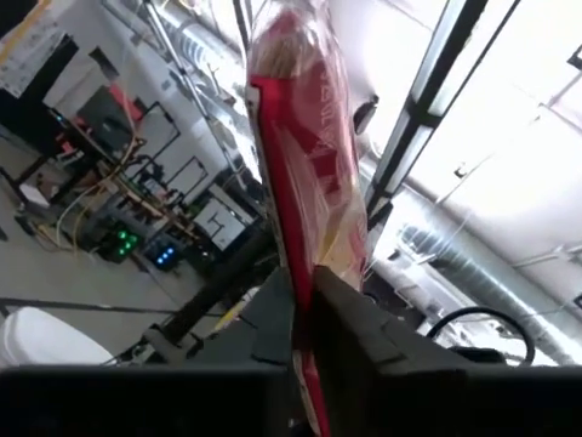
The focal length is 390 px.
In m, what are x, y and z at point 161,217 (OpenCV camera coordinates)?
(-1.576, -0.006, 4.685)

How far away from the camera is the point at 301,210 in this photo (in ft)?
0.298

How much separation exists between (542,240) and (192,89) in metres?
4.065

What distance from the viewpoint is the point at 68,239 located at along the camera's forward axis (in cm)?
392.3

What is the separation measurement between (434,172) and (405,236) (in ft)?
2.323

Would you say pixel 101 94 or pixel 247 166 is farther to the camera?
pixel 247 166

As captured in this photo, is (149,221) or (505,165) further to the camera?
(149,221)

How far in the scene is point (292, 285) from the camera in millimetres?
93

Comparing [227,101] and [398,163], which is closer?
[398,163]

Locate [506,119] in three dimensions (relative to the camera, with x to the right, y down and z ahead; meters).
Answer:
(1.409, -0.649, 2.667)

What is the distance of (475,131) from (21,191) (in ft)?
13.648

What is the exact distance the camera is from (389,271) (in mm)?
4405

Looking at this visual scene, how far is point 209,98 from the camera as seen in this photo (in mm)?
4922

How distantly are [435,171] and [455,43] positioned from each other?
2218mm

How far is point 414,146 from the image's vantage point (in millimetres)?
2249

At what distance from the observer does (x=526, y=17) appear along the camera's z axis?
2.088 meters

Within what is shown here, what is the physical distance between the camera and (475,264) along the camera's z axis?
12.035 feet
